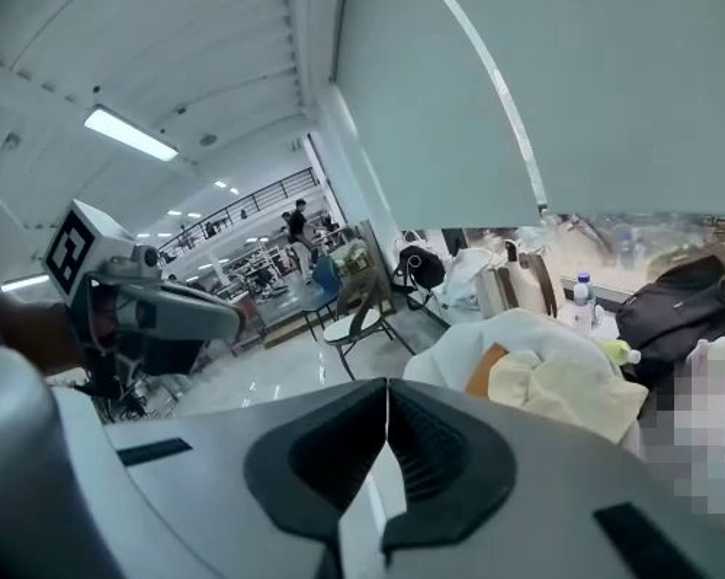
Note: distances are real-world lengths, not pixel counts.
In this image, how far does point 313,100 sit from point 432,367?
3045 mm

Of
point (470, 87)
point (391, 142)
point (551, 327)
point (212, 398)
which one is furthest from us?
point (212, 398)

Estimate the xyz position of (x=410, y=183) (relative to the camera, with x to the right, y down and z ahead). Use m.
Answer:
(0.339, -0.775, 1.468)

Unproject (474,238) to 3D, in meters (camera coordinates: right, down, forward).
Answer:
(0.797, -0.361, 1.418)

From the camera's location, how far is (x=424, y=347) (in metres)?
1.547

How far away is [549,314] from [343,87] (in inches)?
99.25

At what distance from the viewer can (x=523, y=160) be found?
54.4 centimetres

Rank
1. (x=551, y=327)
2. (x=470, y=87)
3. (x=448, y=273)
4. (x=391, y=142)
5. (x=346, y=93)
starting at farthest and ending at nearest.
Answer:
(x=346, y=93), (x=391, y=142), (x=448, y=273), (x=470, y=87), (x=551, y=327)

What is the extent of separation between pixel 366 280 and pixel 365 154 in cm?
144.7

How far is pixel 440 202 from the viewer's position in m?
1.201

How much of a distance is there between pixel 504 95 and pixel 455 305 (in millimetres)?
909

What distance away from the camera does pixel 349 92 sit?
5.298 feet

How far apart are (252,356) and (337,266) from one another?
1.837m

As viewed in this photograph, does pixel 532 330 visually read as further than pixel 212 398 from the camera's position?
No

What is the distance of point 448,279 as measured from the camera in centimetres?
106.2

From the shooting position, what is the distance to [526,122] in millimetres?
453

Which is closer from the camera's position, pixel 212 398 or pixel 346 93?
pixel 346 93

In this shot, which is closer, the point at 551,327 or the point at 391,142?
the point at 551,327

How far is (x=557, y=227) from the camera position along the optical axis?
80.4cm

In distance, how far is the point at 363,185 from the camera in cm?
212.8

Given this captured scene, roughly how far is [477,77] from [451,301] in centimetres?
97.0

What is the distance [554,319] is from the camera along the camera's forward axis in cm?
48.3

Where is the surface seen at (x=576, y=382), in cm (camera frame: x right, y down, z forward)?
(46.4, 22.1, 34.0)
